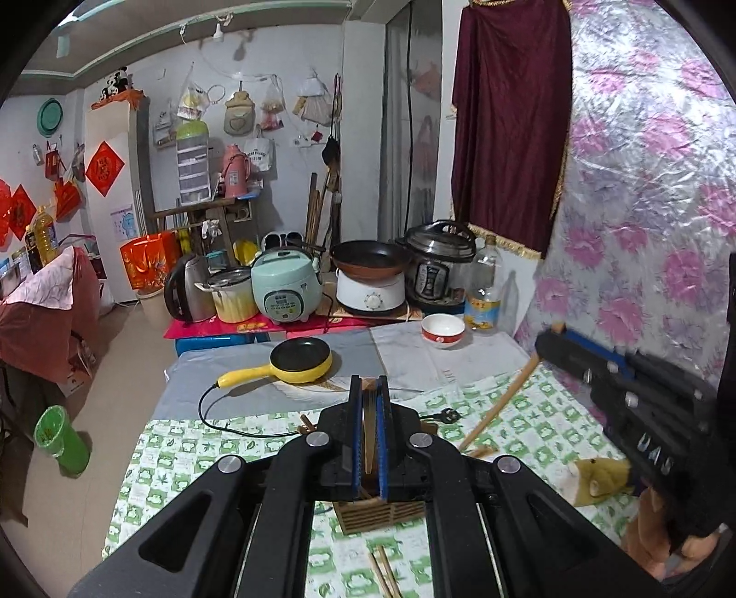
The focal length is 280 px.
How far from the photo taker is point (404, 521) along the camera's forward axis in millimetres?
334

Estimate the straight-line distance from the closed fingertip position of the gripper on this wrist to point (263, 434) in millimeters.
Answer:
457

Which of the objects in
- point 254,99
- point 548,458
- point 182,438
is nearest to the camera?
point 548,458

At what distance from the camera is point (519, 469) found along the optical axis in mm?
61

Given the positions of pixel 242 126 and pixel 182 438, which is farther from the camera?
pixel 242 126

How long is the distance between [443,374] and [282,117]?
7.116 feet

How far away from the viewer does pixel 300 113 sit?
1753 mm

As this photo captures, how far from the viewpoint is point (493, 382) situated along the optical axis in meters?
0.60

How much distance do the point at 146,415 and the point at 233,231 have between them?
142.7 cm

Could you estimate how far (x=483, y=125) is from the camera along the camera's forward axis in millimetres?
779

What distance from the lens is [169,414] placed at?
0.51 m

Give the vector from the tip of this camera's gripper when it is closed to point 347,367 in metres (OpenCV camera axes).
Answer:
(-0.056, 0.102, 0.569)

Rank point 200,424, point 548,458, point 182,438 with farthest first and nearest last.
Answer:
point 200,424 > point 182,438 > point 548,458

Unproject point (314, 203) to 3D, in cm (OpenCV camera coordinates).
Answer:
(-44.7, -90.0, 216.2)

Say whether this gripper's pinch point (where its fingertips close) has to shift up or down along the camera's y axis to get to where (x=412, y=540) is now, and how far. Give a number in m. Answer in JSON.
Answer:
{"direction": "down", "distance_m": 0.288}

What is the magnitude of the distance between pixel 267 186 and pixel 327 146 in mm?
584

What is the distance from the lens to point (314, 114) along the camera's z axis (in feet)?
5.85

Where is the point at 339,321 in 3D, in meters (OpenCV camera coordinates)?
(-0.094, 0.027, 0.892)

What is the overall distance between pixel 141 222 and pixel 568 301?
2574 mm

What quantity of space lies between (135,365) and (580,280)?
206.7 centimetres

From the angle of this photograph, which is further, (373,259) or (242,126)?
(242,126)

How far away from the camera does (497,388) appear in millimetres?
584

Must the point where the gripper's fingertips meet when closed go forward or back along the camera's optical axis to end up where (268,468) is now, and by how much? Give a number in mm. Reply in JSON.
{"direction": "back", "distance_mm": 60}

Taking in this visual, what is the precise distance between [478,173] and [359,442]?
1.04 metres

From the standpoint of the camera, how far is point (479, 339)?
0.79 m

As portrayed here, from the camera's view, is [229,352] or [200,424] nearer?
[200,424]

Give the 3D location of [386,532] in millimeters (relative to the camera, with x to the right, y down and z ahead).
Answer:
(24, 315, 318)
